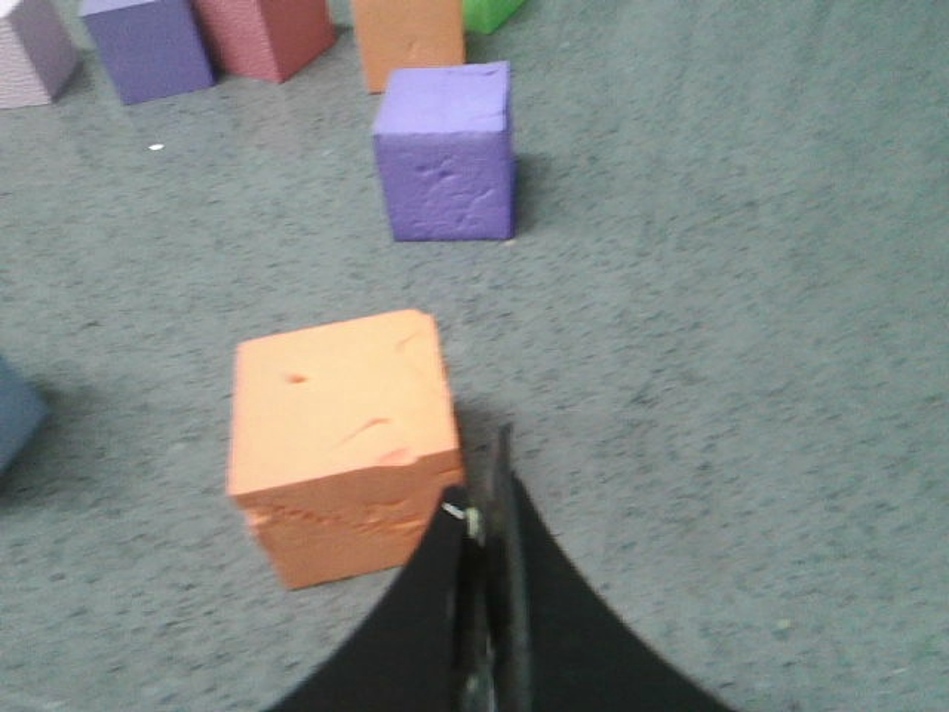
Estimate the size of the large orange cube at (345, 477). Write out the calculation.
Real span ≈ 8.1 cm
Endpoints: (316, 326), (363, 571)
Span in the image = √((363 - 316)² + (571 - 326)²) = 249 px
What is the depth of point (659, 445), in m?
0.268
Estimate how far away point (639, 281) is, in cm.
32.8
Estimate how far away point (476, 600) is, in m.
0.094
